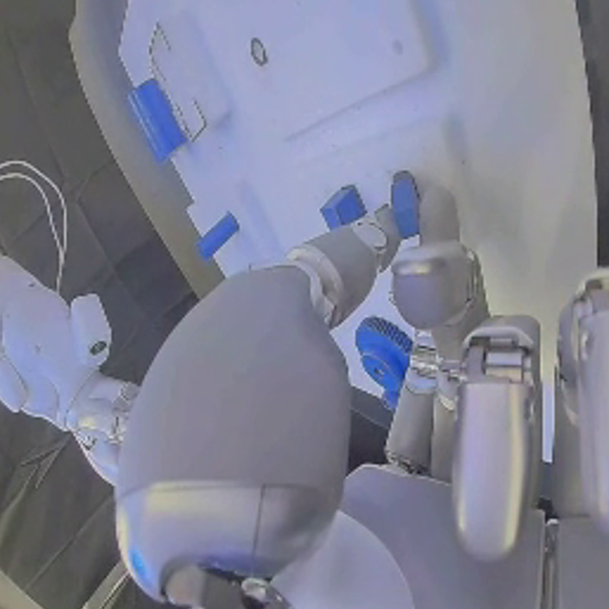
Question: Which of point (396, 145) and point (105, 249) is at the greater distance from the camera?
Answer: point (105, 249)

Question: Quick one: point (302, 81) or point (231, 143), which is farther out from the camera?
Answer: point (231, 143)

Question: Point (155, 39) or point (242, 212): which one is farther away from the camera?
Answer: point (242, 212)

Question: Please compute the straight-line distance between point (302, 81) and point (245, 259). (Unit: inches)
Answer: 7.6

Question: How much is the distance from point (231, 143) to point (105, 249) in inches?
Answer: 45.7

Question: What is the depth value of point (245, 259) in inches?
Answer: 12.6

